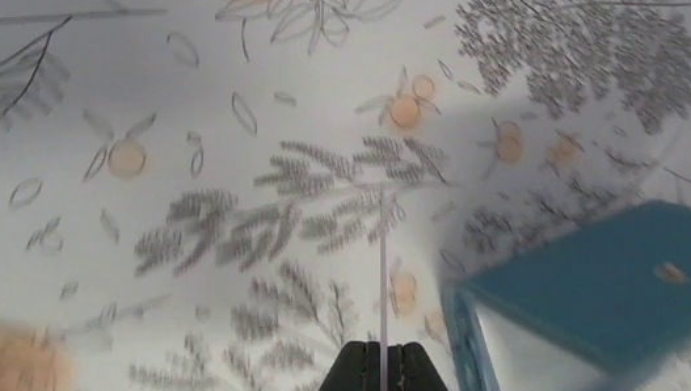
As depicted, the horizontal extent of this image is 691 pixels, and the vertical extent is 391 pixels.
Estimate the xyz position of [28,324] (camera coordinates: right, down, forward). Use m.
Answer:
(-0.081, 0.033, 0.151)

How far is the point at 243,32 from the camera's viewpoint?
6.55 inches

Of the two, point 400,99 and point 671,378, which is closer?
point 400,99

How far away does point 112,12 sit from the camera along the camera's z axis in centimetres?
15.1

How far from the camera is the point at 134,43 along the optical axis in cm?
15.4

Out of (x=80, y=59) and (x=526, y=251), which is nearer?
(x=80, y=59)

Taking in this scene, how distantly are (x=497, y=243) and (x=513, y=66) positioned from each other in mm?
67

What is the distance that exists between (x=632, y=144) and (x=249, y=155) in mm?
170

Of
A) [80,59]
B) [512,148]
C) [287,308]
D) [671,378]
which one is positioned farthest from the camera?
[671,378]

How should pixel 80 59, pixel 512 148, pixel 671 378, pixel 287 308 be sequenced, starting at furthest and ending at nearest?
pixel 671 378
pixel 512 148
pixel 287 308
pixel 80 59

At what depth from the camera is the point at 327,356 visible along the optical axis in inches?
7.40

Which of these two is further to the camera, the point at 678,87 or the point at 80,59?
the point at 678,87

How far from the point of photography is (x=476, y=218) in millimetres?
209

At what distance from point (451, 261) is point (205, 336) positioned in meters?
0.089

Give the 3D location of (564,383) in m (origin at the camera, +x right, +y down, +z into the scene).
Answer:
(0.085, 0.073, 0.218)

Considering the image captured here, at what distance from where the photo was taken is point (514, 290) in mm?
187

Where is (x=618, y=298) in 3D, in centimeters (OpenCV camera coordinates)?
(8.3, 3.1, 16.9)

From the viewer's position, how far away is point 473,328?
0.663 feet

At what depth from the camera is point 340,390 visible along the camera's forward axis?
0.075m

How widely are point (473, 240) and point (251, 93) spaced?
0.320 feet

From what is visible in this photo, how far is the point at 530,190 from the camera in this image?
0.717ft

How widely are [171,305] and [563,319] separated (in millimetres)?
113

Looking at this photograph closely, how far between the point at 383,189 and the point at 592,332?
0.253 feet
